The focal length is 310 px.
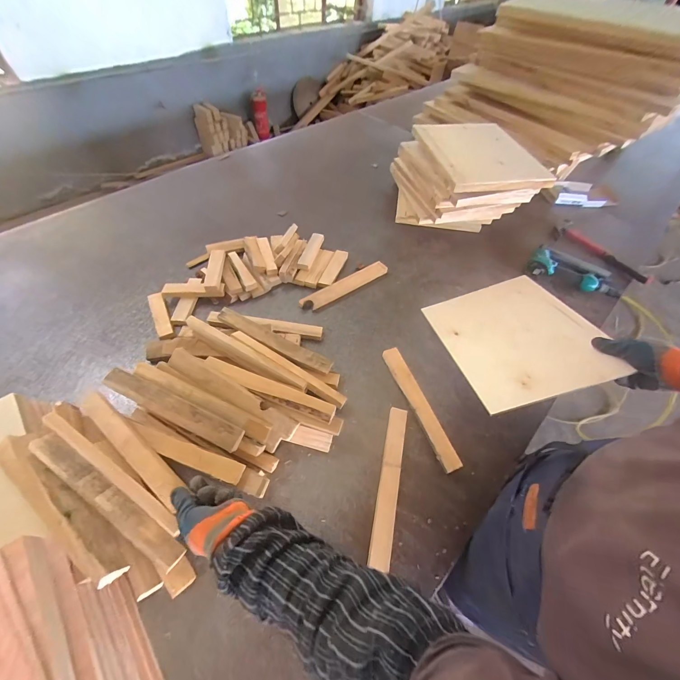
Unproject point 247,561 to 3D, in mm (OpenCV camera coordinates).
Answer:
(-113, 270, 383)

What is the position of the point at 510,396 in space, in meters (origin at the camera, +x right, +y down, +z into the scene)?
(0.321, 0.106, 0.589)

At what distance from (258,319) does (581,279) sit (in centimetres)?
95.6

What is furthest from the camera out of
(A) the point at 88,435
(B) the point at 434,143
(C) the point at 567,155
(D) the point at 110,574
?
(C) the point at 567,155

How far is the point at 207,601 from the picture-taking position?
0.484 meters

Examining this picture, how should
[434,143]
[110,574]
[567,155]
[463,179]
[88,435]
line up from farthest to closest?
[567,155] > [434,143] > [463,179] > [88,435] > [110,574]

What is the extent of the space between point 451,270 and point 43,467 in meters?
1.036

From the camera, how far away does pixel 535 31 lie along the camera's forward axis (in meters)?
1.151

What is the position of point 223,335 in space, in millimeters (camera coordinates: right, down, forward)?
(-244, -10, 657)

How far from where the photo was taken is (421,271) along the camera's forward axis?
37.65 inches

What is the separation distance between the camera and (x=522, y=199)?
94.3 cm

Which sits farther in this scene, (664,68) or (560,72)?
(560,72)

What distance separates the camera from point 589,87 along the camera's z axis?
116.6cm

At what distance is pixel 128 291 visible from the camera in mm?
858

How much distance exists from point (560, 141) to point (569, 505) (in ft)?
4.370

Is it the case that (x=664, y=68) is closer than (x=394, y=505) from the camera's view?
No

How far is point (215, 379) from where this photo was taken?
61.9 centimetres

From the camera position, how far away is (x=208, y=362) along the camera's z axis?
642mm

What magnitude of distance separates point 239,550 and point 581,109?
1654mm

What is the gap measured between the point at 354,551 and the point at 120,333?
72.3 cm

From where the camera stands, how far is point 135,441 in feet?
1.785

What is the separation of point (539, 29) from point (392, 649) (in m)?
1.769

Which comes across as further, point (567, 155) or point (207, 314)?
point (567, 155)
